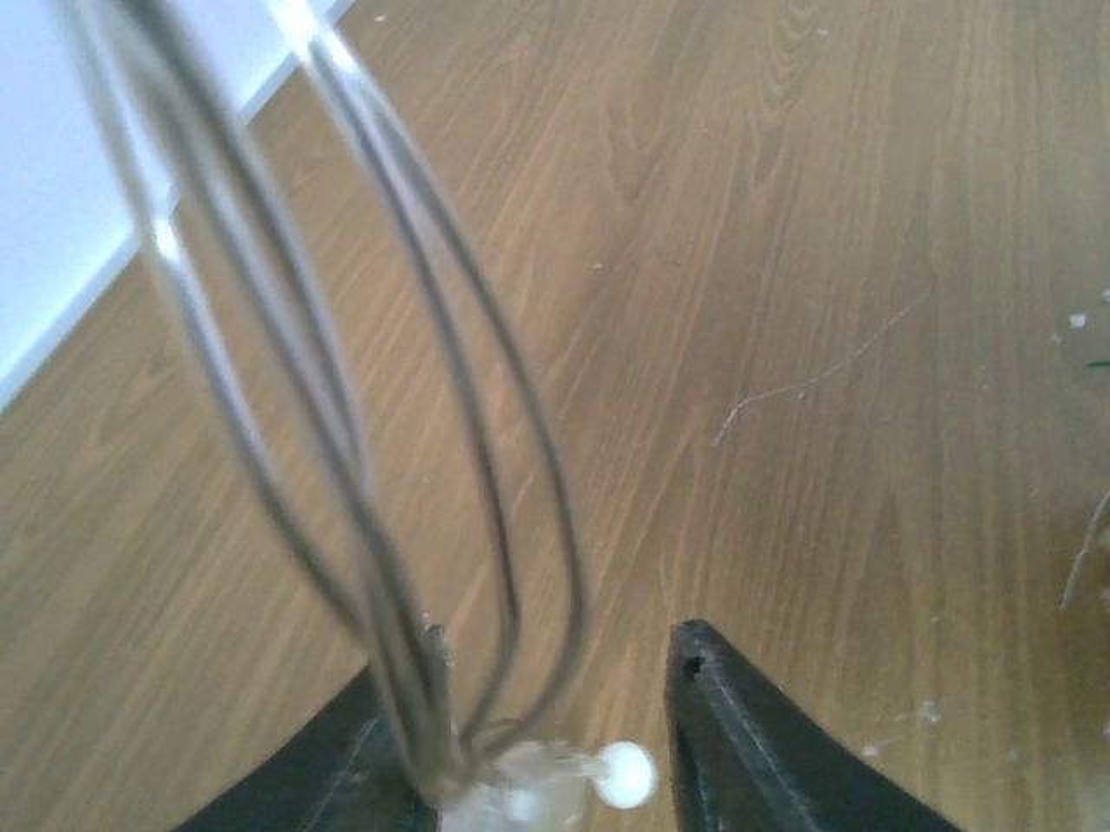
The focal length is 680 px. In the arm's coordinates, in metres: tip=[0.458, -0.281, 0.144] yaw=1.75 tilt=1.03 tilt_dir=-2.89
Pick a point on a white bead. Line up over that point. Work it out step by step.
White bead: at (623, 773)
Spot straight below the gripper: (616, 769)
Gap right in the image ≈ 0.003 m
Gap up in the image ≈ -0.002 m
Image right, in the arm's axes = (cos(yaw), sin(yaw)) = (cos(1.75), sin(1.75)) = (-0.178, 0.984)
Image up, in the arm's axes = (-sin(yaw), cos(yaw)) = (-0.984, -0.178)
Move = gap right · image right + gap up · image up = 0.003 · (-0.178, 0.984) + (-0.002) · (-0.984, -0.178) = (0.001, 0.003) m
Target = tip + move = (0.458, -0.281) + (0.001, 0.003) = (0.459, -0.278) m
Distance to move = √(0.001² + 0.003²) = 0.003 m
Lined up before moving (within 0.02 m)? 0.003 < 0.02, so yes
